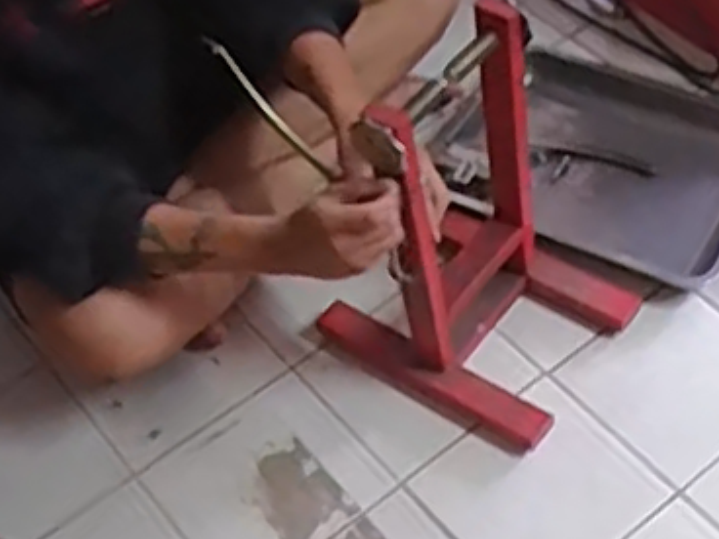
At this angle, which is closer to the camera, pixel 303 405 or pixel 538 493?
pixel 538 493

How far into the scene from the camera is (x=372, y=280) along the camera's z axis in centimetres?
138.9

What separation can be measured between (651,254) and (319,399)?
1.609 ft

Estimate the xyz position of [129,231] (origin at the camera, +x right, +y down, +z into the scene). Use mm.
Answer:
(-227, -36, 1180)

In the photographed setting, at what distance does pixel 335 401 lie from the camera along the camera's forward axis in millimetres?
1313

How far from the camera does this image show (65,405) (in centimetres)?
136.9

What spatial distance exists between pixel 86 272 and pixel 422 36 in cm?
58.5

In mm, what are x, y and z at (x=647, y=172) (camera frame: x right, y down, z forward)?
(393, -133, 1518)

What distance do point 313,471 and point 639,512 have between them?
14.19 inches

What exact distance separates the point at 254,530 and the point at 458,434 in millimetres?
242

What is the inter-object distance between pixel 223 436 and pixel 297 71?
42.2cm

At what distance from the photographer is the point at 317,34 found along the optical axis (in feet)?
4.191

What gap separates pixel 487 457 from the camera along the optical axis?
4.028 ft

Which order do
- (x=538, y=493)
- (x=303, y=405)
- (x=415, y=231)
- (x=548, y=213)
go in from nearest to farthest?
1. (x=415, y=231)
2. (x=538, y=493)
3. (x=303, y=405)
4. (x=548, y=213)

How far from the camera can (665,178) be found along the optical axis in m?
1.519

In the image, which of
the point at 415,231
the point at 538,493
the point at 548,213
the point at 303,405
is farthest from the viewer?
the point at 548,213

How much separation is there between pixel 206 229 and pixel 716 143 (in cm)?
77.2

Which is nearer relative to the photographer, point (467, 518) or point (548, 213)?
point (467, 518)

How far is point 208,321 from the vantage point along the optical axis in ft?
4.359

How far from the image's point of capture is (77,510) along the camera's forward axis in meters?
1.270

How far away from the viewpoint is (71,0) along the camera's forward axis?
4.644ft

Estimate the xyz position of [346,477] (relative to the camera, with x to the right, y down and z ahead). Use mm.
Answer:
(-14, 228, 1239)
